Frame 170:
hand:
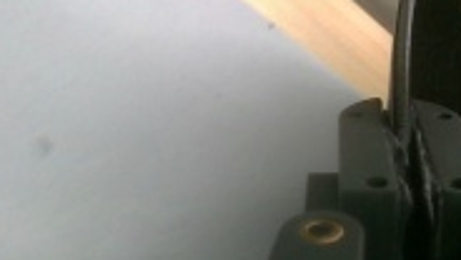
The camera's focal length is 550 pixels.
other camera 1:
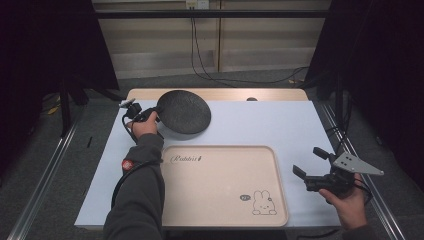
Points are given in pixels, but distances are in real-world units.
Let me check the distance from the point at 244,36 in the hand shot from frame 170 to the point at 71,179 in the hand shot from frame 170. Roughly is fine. 3 inches
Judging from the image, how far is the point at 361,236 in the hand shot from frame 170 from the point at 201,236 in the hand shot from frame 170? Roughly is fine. 3 inches
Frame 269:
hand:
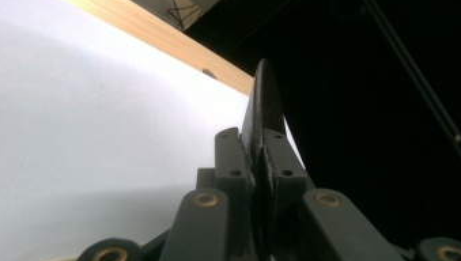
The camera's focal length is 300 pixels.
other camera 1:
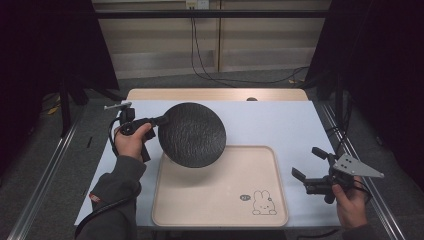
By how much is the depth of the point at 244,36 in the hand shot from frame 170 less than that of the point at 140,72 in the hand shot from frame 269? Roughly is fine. 5 inches
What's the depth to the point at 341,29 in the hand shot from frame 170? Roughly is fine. 12 inches
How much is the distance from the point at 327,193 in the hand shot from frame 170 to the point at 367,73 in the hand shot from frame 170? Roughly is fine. 8 inches
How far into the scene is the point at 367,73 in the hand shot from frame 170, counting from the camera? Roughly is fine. 11 inches
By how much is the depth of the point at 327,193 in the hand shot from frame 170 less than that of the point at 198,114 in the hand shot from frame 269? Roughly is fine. 12 inches
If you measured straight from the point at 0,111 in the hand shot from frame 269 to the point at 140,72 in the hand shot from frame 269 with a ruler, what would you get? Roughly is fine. 6 inches
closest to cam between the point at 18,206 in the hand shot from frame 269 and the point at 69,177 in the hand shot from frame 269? the point at 18,206 in the hand shot from frame 269
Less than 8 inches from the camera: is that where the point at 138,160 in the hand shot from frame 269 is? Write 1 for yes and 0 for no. 0
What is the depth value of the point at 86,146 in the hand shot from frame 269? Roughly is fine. 9 inches
